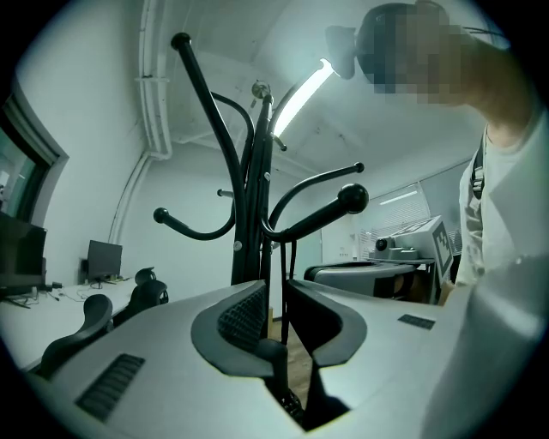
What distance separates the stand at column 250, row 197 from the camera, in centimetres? 17.0 centimetres
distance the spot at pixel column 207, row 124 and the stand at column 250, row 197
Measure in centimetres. 301.3 centimetres
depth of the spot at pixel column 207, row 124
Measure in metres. 2.106 metres
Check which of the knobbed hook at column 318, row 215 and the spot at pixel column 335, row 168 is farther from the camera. the spot at pixel column 335, row 168
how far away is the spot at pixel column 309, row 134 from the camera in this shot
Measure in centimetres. 238.9 centimetres
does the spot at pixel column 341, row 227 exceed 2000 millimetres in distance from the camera yes
